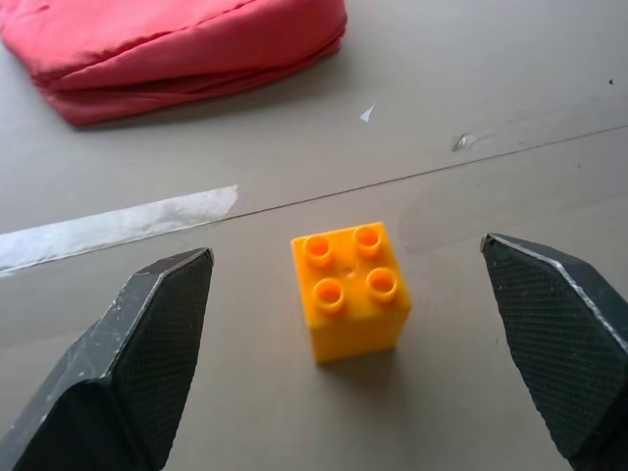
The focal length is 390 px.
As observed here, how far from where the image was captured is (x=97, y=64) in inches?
8.56

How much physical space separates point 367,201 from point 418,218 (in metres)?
0.026

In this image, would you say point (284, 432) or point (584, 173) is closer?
point (284, 432)

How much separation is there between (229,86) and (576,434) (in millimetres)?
231

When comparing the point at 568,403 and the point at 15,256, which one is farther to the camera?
the point at 15,256

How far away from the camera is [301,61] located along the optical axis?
246 mm

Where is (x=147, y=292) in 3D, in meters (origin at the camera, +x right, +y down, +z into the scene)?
(-0.030, 0.010, 0.069)

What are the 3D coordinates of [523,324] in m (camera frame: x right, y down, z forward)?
(0.045, 0.019, 0.082)

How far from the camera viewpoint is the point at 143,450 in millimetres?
63

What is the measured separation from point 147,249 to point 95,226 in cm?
3.4

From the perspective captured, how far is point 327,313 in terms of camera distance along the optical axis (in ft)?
0.377

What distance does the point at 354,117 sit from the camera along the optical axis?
0.228 metres

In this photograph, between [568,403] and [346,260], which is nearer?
[568,403]

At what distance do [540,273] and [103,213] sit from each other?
0.624ft

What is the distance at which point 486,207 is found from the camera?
7.36 inches

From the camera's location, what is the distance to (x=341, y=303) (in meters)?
0.114

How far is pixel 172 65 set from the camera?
0.220 meters

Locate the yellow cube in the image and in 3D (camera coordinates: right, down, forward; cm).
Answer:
(349,289), at (1.1, 1.6, 12.0)
